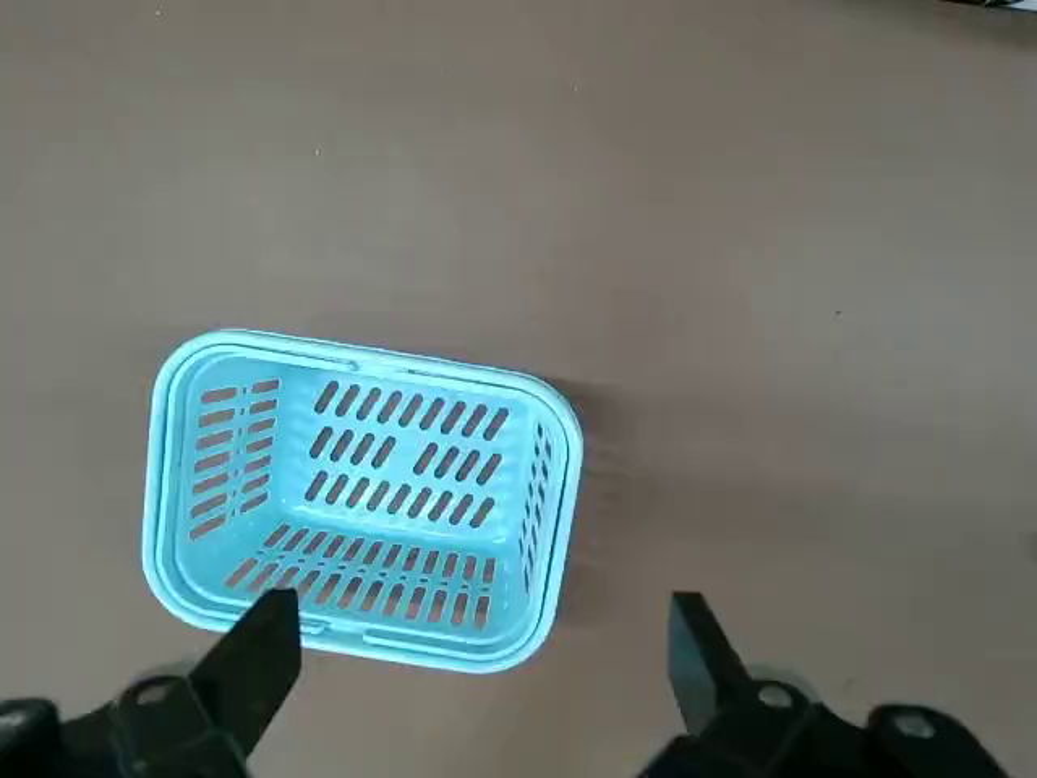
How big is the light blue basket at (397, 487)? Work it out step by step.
Physical span ≈ 32.0 cm
Edge pixels: (148, 468), (569, 534)
Apparent span = √((569 − 148)² + (534 − 468)²) = 426 px
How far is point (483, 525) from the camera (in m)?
0.654
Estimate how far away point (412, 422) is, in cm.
64.1
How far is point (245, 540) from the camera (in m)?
0.581
